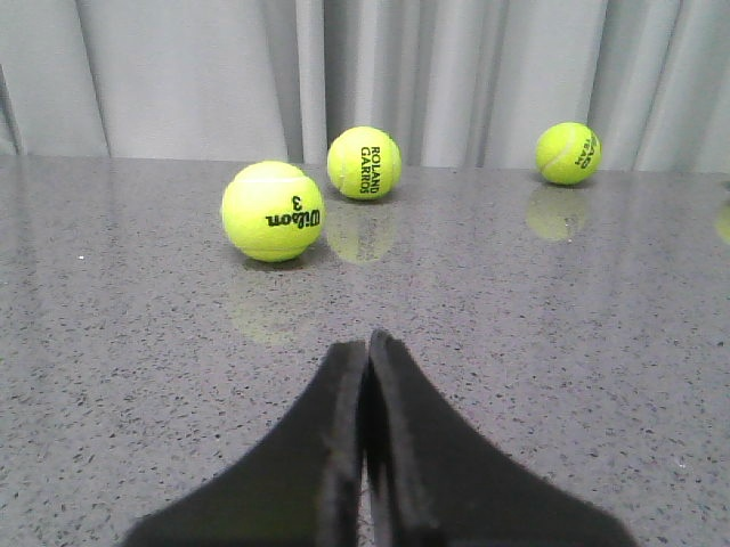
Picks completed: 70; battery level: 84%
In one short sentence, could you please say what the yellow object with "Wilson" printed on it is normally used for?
It is normally used for playing tennis.
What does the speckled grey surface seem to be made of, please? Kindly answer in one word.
Stone
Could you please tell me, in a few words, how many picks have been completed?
70 picks
What's the extra depth of the point at column 627, row 52 beyond the point at column 268, row 487? Reply in plain English.
From the viewpoint, the point at column 627, row 52 is farther than the point at column 268, row 487 by approximately 57.5cm.
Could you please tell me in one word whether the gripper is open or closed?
Closed
If I'm looking through this camera, how far away is the Wilson ball at column 272, row 210? Reply in plain English.
The Wilson ball at column 272, row 210 sits 35.0cm from the camera.
